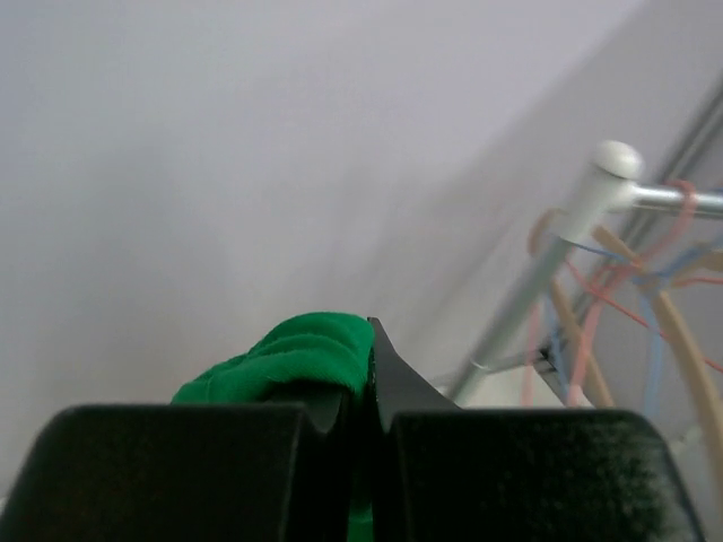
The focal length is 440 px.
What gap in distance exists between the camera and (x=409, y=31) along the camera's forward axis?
0.40 metres

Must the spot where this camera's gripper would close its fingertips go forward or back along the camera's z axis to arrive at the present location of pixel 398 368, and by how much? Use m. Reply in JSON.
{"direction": "back", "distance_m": 0.049}

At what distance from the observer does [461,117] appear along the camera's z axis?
48.3 centimetres

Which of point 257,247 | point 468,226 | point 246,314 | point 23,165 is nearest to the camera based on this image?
point 23,165

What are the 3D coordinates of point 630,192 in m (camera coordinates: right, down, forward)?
(0.163, -0.050, 0.269)

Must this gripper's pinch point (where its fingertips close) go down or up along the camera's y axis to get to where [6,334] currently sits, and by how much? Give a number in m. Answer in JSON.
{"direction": "down", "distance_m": 0.040}

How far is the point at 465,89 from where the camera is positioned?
18.19 inches

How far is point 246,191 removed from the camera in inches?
16.88

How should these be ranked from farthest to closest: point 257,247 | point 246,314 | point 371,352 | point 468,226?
point 468,226, point 246,314, point 257,247, point 371,352

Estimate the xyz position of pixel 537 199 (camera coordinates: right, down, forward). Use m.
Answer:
(0.244, -0.107, 0.626)

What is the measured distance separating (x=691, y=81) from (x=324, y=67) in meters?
0.54

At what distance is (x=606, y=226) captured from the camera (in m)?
0.77

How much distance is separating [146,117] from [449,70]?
286mm

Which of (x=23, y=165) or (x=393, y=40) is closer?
(x=23, y=165)

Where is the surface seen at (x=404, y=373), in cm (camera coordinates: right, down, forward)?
(0.9, 2.2, 9.8)

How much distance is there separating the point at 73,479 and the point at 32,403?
23.31 inches

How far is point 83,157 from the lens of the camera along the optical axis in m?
0.35

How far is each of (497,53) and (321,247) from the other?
27.9 centimetres

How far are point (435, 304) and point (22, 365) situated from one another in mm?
525

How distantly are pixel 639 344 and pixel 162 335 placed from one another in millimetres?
804

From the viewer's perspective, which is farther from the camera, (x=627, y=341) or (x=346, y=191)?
(x=627, y=341)

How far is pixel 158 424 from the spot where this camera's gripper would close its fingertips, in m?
0.12

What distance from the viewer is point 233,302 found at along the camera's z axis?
1.684 ft

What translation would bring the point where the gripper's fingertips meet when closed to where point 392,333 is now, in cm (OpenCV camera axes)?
(4.4, 7.5, 54.3)

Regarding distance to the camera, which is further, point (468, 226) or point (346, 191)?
point (468, 226)

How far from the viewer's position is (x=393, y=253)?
0.57 meters

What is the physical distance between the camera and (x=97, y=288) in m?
0.43
